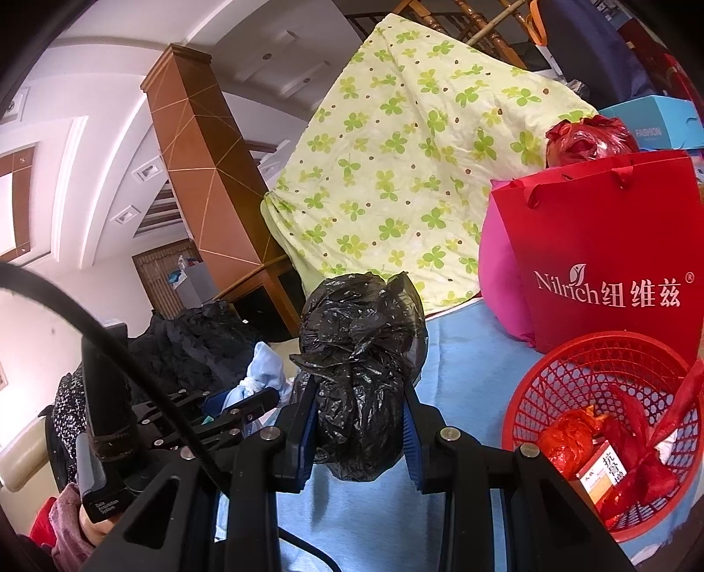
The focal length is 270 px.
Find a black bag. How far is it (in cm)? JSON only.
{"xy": [361, 374], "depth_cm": 11.2}
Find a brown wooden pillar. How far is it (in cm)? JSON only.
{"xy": [206, 175], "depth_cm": 110.2}
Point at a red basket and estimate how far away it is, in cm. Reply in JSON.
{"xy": [572, 383], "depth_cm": 24.8}
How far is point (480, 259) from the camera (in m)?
0.689
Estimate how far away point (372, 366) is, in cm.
11.5
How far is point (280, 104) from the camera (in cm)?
257.8
